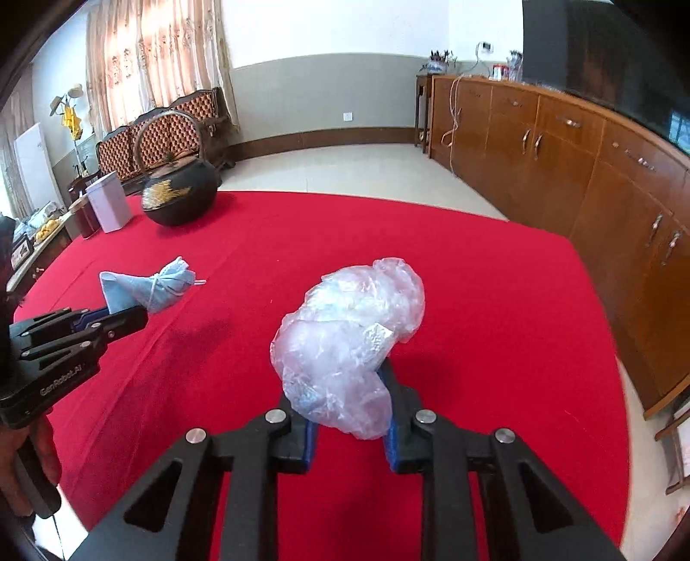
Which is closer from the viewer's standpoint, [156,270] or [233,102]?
[156,270]

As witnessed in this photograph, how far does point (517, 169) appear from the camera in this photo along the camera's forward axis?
998 mm

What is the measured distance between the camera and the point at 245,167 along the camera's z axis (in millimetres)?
1989

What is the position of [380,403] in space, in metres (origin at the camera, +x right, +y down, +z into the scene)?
(0.010, 0.034, 0.081)

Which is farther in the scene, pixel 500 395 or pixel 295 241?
pixel 295 241

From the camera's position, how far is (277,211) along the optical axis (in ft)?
1.163

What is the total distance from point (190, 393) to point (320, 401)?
0.466 ft

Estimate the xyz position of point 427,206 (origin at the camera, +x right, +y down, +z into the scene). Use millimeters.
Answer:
(108, -126, 340)

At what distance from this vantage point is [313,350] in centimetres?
8.6

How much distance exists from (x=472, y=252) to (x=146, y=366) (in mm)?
341

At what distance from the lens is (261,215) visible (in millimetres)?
348

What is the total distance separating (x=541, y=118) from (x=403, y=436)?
1.336m

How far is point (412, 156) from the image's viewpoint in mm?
1943

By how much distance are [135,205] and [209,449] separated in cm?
71.5

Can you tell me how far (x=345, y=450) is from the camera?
0.136m

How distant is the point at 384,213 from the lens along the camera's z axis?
1.075 ft

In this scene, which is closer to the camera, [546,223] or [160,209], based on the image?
[160,209]

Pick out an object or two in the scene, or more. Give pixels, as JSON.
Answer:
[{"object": "crumpled clear plastic bag", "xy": [349, 341]}]
